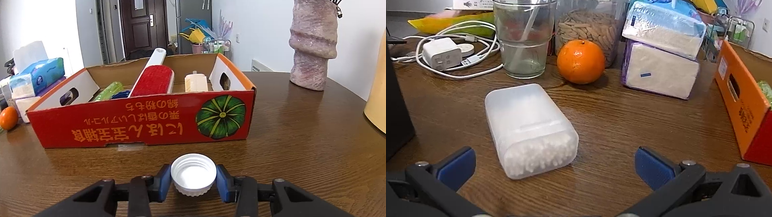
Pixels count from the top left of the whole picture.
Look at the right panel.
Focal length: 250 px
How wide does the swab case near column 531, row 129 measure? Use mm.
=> It measures about 64 mm.
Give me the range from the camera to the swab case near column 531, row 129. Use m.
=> It's 0.197 m away.
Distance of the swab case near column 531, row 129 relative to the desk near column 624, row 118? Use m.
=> Straight line: 0.127 m.
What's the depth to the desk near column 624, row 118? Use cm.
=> I'd say 27.9 cm.
